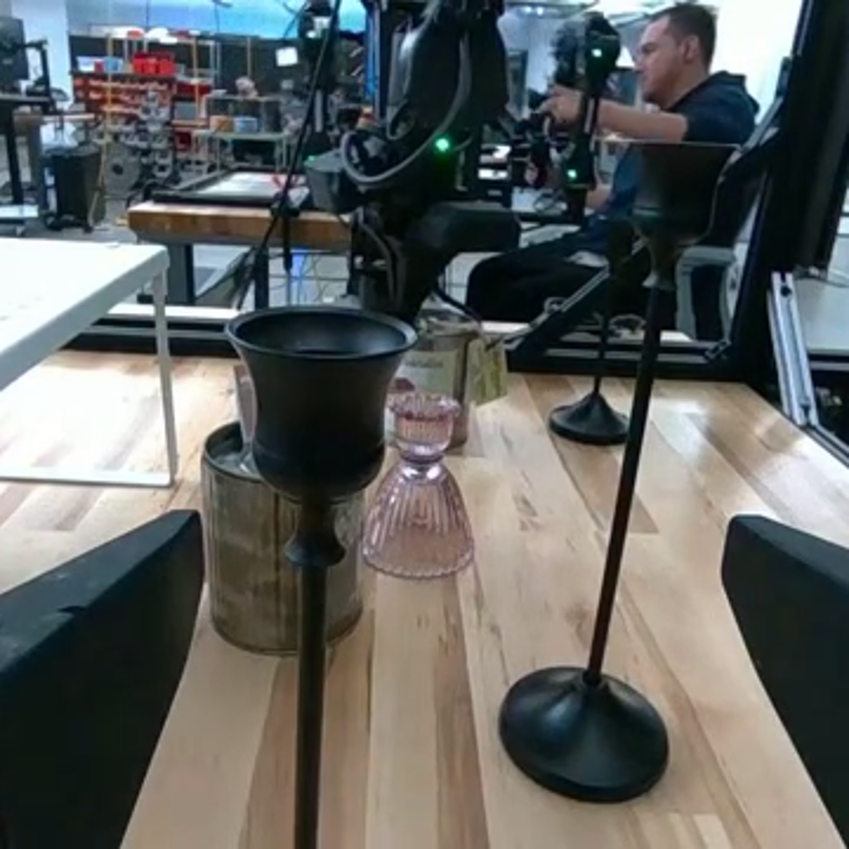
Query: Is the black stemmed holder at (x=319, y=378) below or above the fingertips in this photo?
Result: above
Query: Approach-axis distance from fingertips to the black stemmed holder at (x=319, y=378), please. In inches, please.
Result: ~0.8 in
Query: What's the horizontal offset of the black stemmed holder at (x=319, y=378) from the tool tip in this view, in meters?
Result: 0.023 m to the left
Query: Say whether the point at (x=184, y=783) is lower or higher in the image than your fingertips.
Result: lower
